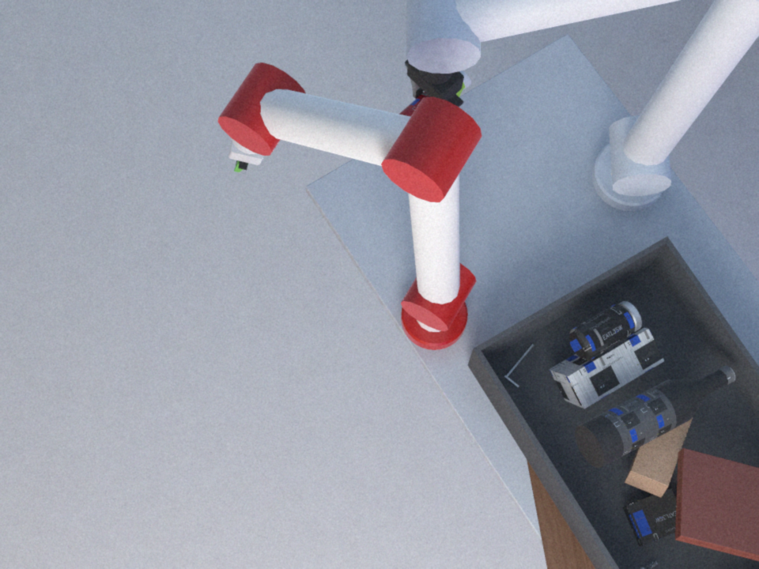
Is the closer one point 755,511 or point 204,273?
point 755,511

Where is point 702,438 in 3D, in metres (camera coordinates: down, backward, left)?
(0.271, -2.103, -0.567)

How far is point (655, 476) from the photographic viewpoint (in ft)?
6.54

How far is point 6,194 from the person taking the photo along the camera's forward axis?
3125 millimetres

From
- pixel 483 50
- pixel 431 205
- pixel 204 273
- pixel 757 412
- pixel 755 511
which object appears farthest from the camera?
pixel 483 50

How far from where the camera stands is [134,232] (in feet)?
10.16

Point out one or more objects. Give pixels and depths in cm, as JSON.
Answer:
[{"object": "box", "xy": [606, 369], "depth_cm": 204.1}, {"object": "hex key", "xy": [516, 365], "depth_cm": 213.5}]

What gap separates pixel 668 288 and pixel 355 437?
1.03 m

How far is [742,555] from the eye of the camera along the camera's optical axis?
1935 mm

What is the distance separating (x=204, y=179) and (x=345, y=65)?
0.50 meters

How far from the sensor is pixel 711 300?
2.06 m

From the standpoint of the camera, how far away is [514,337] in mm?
2090

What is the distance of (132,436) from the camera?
9.633 feet

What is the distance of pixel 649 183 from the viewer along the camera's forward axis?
2.13m

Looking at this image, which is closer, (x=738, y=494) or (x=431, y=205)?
(x=431, y=205)

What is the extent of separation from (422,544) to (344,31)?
4.573 feet

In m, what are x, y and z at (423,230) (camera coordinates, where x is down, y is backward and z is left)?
(-0.076, -1.680, -0.062)

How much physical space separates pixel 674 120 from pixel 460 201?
46.1cm
